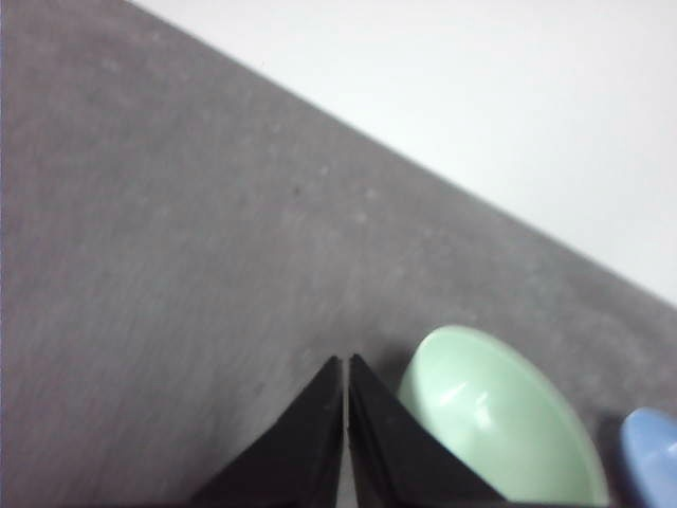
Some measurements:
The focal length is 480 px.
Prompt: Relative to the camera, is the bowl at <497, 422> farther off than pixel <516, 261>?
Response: No

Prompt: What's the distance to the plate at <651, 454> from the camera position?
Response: 0.451 m

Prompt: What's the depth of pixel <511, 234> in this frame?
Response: 0.744 m

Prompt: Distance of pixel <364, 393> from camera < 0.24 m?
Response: Yes

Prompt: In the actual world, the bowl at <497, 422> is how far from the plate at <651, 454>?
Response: 0.221 m

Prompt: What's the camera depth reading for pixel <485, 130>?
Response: 0.730 m

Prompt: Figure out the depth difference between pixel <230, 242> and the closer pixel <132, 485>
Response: 0.157 m

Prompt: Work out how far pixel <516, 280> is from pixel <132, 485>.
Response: 0.511 m

